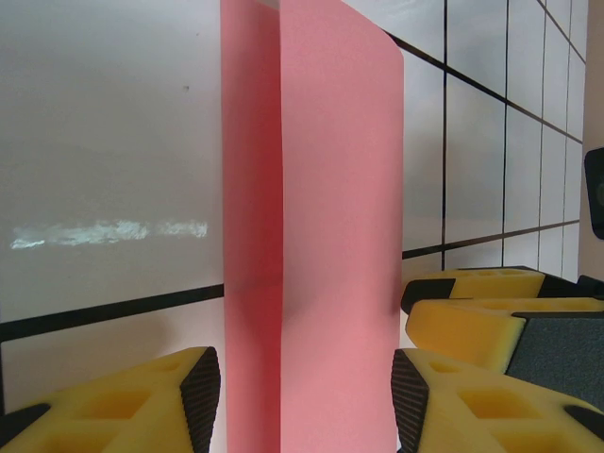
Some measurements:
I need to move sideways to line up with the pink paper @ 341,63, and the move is 14mm to the right.
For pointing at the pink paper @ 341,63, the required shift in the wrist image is up.
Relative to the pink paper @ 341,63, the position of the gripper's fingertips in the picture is lower.
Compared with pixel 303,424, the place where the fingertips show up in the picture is higher.
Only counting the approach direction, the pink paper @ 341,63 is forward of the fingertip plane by 87mm.
